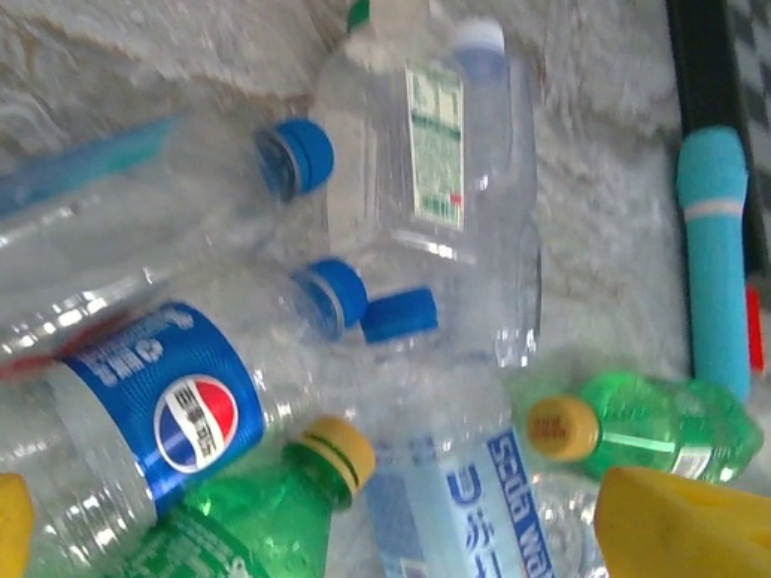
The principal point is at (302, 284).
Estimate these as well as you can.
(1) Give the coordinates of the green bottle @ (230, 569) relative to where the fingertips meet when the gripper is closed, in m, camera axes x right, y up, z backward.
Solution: (-0.021, -0.045, -0.070)
